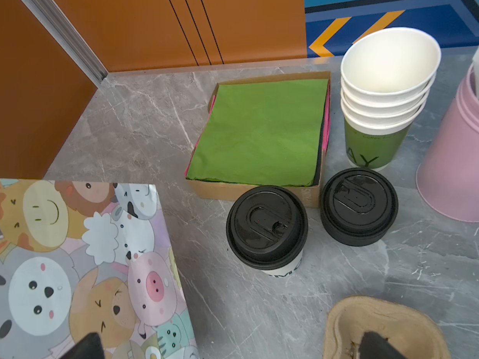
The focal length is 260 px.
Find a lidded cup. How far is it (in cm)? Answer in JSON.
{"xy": [265, 225], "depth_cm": 26.7}
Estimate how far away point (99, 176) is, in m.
0.571
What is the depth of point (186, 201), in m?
0.470
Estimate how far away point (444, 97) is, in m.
0.402
